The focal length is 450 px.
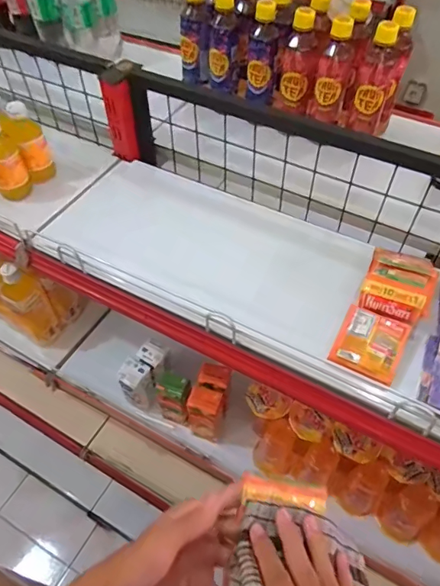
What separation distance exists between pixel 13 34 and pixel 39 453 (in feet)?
4.013

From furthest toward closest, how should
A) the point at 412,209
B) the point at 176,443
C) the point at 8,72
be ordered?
the point at 8,72
the point at 176,443
the point at 412,209

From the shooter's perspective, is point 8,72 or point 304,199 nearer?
point 304,199

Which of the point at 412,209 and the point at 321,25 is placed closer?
the point at 412,209

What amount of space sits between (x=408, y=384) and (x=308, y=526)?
220 mm

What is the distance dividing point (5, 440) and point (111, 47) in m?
1.234

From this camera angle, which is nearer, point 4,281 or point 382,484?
point 382,484

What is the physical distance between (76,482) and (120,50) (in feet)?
4.131

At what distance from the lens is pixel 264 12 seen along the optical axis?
2.353 ft

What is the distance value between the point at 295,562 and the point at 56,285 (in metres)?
0.655

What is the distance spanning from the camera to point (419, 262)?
58.3 centimetres

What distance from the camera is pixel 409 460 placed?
2.169 feet

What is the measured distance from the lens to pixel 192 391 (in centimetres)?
71.1

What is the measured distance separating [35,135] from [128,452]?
783 mm

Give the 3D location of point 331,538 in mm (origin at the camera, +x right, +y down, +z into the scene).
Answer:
(96, 210, 384)

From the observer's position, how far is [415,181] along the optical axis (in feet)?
1.918

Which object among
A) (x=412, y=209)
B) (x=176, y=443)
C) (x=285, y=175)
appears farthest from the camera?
(x=176, y=443)

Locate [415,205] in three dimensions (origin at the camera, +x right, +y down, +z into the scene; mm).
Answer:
(265, -118, 607)

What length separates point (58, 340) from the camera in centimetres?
91.2

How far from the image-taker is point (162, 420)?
31.34 inches

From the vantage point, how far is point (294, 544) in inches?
14.28

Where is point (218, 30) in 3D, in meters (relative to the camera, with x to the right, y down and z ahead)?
(-0.003, -0.455, 0.775)

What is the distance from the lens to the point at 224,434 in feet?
2.628
